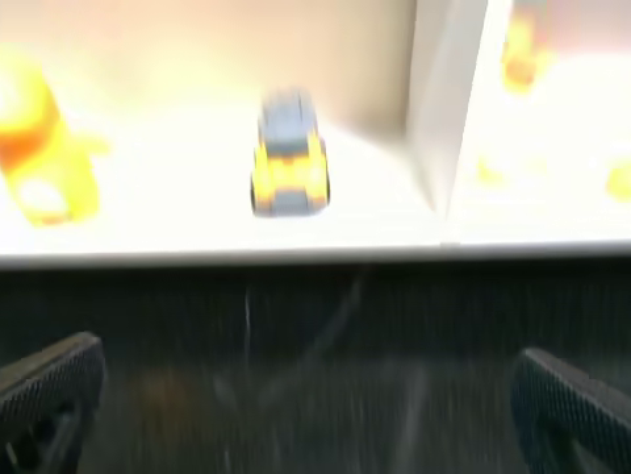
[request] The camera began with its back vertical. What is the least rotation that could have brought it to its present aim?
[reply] 39 degrees
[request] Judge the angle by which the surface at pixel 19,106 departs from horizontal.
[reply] 65 degrees
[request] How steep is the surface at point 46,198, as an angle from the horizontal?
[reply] 90 degrees
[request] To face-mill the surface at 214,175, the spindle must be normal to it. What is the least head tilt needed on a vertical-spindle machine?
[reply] 0 degrees
